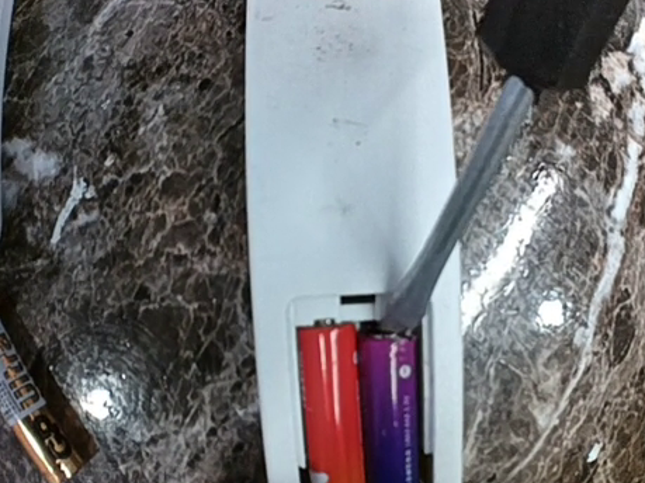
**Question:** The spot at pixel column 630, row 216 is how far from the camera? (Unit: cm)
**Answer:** About 10.8 centimeters from the camera.

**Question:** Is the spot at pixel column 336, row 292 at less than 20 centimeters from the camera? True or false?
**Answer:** true

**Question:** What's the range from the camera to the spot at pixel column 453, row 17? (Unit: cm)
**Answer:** 10.6 centimeters or so.

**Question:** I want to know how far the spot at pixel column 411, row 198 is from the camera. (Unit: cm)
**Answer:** About 7.7 centimeters from the camera.

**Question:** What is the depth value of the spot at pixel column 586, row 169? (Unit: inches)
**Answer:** Roughly 4.2 inches.

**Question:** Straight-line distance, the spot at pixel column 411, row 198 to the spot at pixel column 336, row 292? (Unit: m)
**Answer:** It's about 0.019 meters.

